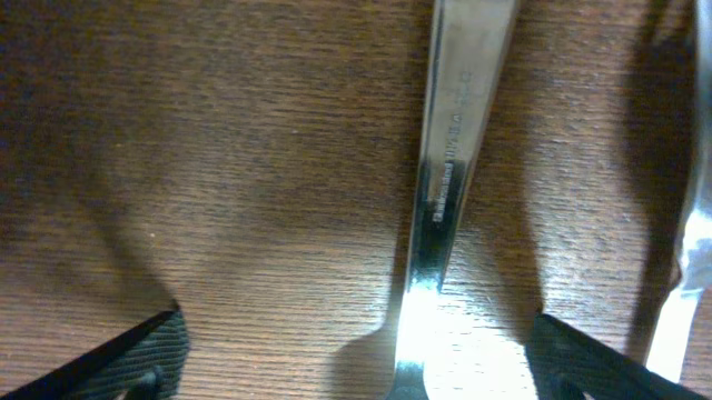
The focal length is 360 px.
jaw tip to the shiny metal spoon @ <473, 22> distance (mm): 77
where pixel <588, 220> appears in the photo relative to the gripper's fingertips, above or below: above
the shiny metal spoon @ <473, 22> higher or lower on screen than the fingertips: higher
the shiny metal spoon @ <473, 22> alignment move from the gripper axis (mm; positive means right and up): (24, 73)
